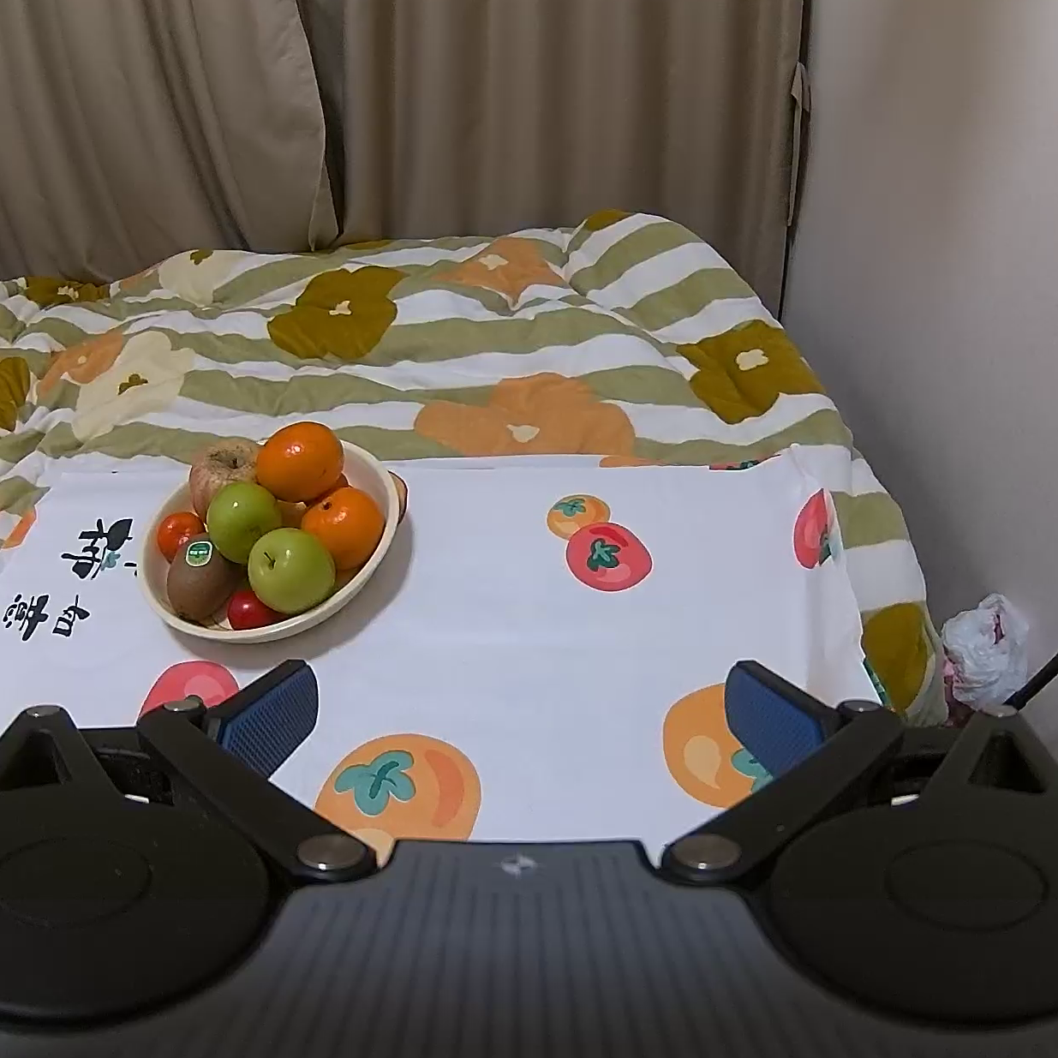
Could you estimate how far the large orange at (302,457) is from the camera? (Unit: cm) 40.4 cm.
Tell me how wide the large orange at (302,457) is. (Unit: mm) 58 mm.
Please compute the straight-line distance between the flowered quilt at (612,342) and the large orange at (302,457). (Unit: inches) 24.1 in.
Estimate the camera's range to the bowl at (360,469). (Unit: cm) 47.3 cm.
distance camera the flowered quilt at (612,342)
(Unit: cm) 90.2 cm.
